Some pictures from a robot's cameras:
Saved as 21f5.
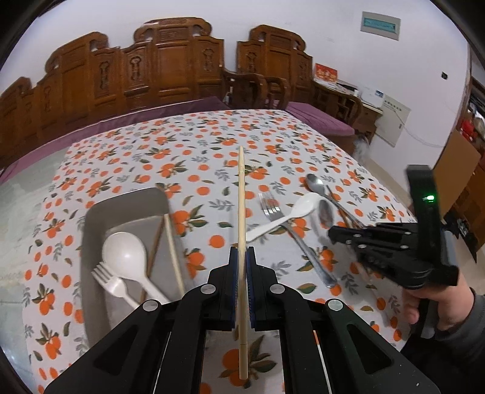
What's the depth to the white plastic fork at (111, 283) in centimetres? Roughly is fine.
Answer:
17 cm.
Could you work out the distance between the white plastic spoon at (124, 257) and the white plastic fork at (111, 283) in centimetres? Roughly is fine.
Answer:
4 cm.
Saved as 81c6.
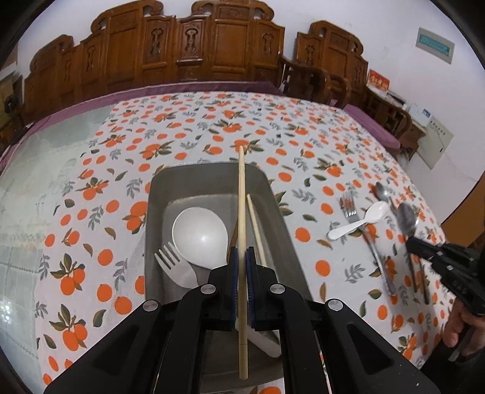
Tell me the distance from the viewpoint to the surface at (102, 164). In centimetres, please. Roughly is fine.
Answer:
25 cm.
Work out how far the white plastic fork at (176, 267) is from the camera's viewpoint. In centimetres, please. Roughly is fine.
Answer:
17 cm.
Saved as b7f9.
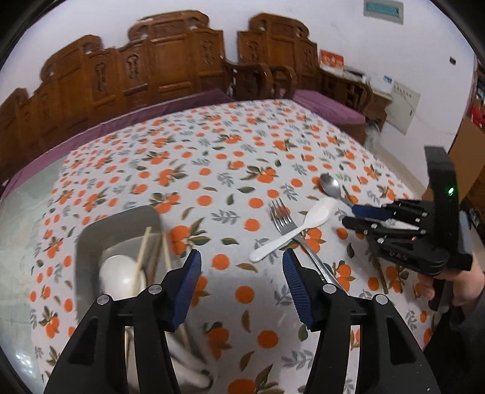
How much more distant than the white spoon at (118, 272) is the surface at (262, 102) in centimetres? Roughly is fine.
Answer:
43 cm.
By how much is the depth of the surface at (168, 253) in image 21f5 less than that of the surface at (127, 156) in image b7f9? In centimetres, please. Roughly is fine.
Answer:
14 cm.
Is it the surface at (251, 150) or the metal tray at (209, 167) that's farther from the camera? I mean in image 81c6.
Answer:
The surface at (251, 150).
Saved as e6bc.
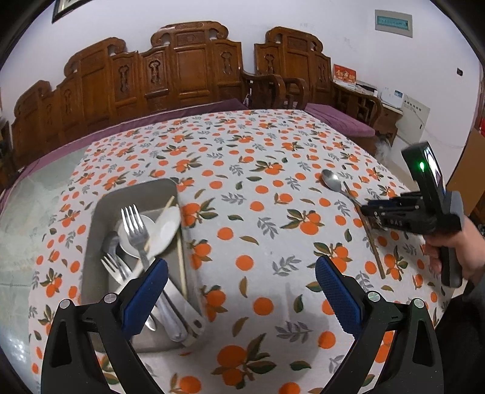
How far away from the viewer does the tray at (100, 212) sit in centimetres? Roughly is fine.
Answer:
20 cm.
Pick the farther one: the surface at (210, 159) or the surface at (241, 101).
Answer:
The surface at (241, 101).
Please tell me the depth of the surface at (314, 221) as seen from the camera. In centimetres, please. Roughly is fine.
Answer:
26 cm.
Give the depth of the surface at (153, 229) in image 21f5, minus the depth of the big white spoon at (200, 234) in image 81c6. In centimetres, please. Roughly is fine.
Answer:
6 cm.
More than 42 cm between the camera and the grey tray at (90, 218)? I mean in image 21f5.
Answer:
No.
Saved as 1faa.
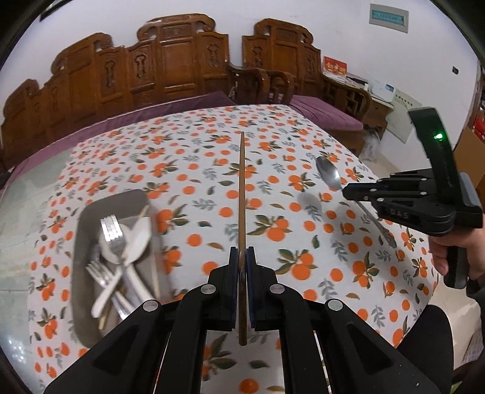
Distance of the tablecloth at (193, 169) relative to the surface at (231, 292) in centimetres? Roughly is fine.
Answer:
32 cm.
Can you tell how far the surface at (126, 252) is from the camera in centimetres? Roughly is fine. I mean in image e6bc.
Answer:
19 cm.
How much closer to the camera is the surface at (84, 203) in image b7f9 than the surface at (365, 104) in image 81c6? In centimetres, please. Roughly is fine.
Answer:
87 cm.
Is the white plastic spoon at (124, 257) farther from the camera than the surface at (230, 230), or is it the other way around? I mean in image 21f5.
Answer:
The surface at (230, 230).
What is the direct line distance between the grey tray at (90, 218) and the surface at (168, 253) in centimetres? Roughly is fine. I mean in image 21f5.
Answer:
12 cm.
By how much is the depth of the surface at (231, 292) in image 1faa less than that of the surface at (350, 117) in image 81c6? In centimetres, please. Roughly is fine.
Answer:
51 cm.
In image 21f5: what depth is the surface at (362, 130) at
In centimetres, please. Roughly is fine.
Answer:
131 cm.
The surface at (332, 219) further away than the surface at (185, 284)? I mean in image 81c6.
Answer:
Yes.
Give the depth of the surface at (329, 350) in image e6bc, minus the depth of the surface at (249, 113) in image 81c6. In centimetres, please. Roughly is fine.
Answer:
-29 cm.
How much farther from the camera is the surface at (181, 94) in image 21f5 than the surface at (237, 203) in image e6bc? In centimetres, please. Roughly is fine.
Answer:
73 cm.
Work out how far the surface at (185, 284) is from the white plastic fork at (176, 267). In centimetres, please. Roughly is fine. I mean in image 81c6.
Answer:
2 cm.
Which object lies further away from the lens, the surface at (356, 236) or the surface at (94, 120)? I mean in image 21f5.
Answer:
The surface at (94, 120).
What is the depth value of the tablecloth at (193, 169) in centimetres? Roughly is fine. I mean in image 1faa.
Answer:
36 cm.
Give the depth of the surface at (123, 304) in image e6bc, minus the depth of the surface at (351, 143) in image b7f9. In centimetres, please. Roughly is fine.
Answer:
-38 cm.
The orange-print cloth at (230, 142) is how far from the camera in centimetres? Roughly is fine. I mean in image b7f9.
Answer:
39 cm.
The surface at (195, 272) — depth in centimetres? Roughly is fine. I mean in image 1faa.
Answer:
22 cm.
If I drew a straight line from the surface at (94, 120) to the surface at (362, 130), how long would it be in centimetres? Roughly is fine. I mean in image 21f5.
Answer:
210 cm.
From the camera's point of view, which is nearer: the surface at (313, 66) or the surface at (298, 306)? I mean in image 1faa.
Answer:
The surface at (298, 306).
